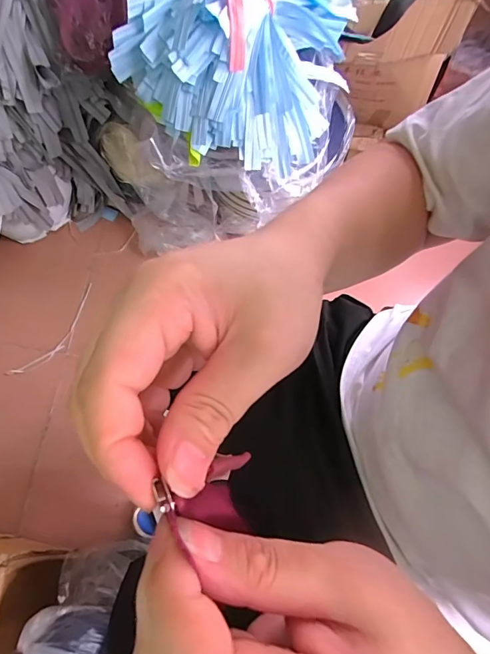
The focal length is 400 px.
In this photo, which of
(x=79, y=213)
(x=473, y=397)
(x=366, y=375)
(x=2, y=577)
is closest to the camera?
(x=473, y=397)

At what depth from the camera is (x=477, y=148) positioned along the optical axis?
10.98 inches

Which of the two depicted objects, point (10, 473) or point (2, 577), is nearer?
point (2, 577)

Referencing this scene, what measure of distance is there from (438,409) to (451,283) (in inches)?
3.89

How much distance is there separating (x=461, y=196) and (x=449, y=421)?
0.529 feet

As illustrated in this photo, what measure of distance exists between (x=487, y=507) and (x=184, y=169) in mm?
729

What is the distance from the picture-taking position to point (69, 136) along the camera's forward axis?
0.968 meters

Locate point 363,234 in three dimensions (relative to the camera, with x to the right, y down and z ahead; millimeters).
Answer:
(71, -57, 258)

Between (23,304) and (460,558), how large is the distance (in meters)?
1.065

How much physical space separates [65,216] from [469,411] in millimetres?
1093

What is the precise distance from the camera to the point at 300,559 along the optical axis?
0.467ft

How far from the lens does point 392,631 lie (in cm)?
13.5

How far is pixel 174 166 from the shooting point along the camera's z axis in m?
0.786

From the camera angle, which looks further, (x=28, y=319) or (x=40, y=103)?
(x=28, y=319)

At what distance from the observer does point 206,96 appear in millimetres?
720

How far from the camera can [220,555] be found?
0.134 metres

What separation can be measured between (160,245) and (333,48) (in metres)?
0.575

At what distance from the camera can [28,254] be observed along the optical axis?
1.056 metres

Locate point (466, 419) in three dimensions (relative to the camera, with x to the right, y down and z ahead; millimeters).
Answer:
(156, 66, 302)

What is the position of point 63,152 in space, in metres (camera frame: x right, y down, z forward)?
(-0.472, -0.447, 0.989)

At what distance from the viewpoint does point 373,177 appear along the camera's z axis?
0.302 meters

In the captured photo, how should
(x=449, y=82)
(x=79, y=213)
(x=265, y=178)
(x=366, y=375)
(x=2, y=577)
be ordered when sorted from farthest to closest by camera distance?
(x=449, y=82), (x=79, y=213), (x=265, y=178), (x=2, y=577), (x=366, y=375)

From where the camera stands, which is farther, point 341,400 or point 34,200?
point 34,200
